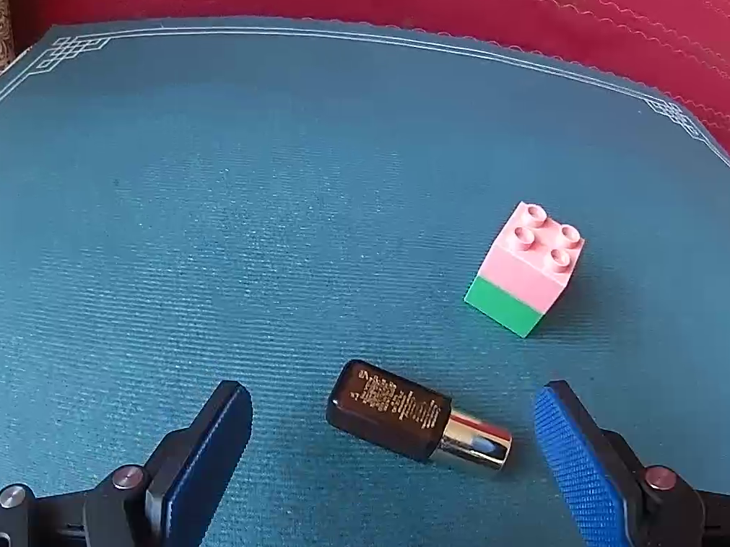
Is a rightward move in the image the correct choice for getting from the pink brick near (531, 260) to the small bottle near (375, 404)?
no
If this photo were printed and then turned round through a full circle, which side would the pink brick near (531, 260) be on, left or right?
right
